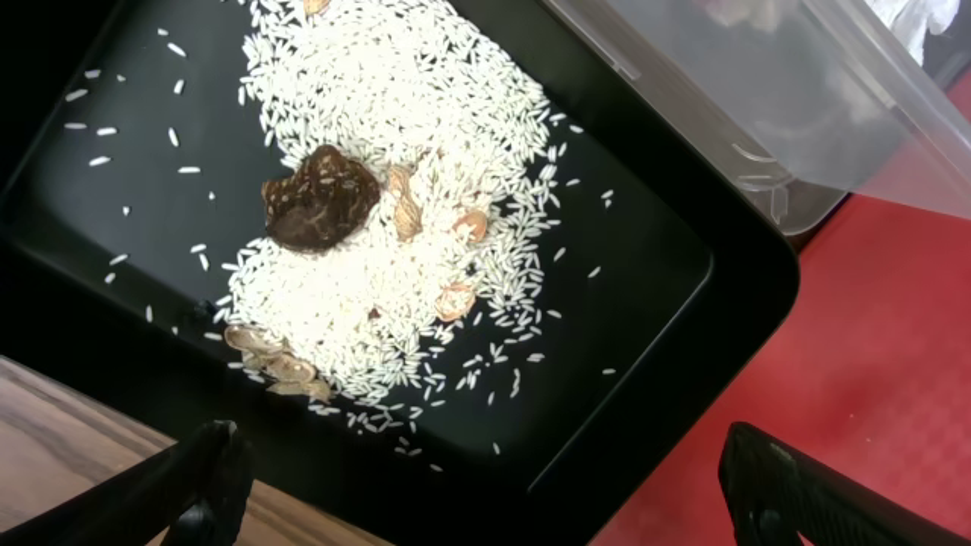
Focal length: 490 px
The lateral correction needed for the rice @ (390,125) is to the left.
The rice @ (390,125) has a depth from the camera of nineteen centimetres.
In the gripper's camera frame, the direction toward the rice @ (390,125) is up.
